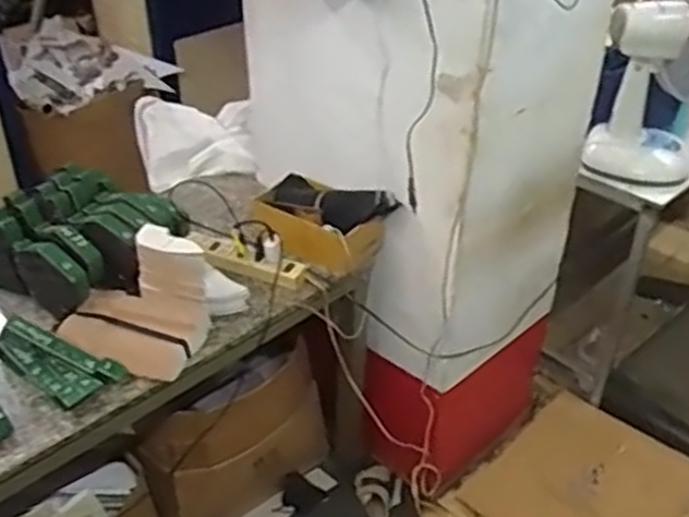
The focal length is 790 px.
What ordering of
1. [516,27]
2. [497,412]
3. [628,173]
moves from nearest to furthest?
[516,27]
[628,173]
[497,412]

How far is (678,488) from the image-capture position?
2208 mm

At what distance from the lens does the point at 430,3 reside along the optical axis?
1.37 m

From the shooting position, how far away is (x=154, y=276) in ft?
5.31

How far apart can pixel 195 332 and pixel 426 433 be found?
2.670 feet

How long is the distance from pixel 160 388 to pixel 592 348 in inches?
59.26

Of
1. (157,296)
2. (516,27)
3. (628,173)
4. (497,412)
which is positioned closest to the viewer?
(516,27)

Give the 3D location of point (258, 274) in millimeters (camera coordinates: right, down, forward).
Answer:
(-188, 35, 1743)

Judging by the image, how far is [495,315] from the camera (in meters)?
1.93

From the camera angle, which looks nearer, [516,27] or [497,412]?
[516,27]

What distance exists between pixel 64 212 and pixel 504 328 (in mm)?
1085

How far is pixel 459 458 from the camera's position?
2.21m

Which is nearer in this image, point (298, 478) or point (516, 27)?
point (516, 27)

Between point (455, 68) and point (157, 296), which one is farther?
point (157, 296)

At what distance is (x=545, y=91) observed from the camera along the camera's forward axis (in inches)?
63.77

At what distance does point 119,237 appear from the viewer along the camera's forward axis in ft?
5.46

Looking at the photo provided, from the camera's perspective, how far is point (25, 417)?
1.44 metres

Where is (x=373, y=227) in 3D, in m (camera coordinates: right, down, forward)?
(0.064, -0.069, 1.752)

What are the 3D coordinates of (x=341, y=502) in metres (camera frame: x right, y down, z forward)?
(-0.007, 0.664, 2.159)

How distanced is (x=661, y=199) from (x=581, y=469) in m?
0.80

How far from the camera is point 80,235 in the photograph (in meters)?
1.66

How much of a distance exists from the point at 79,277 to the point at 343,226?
56.6cm

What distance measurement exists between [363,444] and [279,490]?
0.854 ft
